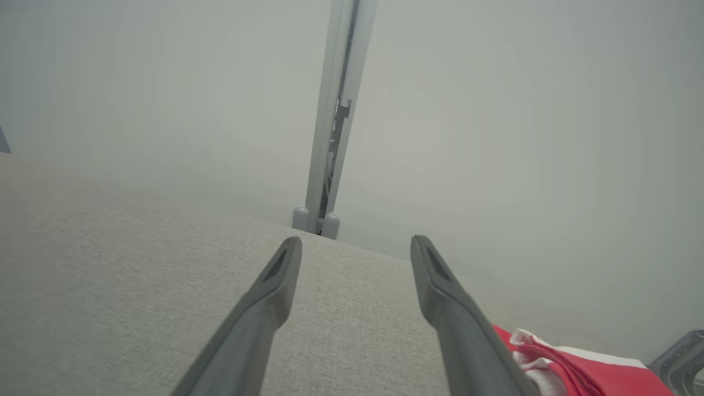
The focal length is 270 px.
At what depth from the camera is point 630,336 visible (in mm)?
648

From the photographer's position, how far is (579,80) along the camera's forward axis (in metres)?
0.442

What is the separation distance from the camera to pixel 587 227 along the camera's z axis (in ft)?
1.817

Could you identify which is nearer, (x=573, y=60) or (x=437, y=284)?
(x=437, y=284)

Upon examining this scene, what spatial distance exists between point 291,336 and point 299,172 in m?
0.464

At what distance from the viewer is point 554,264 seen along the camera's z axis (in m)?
0.607

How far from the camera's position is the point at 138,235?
0.281m

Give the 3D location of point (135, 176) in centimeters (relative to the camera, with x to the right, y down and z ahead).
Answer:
(-58.6, -11.7, 72.1)

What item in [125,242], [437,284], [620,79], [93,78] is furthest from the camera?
[93,78]

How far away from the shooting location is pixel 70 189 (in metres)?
0.329

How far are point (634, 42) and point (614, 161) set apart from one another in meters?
0.197

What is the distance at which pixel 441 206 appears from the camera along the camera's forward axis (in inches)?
23.73

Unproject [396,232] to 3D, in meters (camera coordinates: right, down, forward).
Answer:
(0.107, 0.031, 0.661)

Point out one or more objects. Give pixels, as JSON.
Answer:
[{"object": "garment", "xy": [583, 372]}]

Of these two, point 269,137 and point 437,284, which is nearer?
point 437,284

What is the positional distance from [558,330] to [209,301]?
1.205 feet

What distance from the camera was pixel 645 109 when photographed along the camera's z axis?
438mm

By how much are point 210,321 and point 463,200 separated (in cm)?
52.6
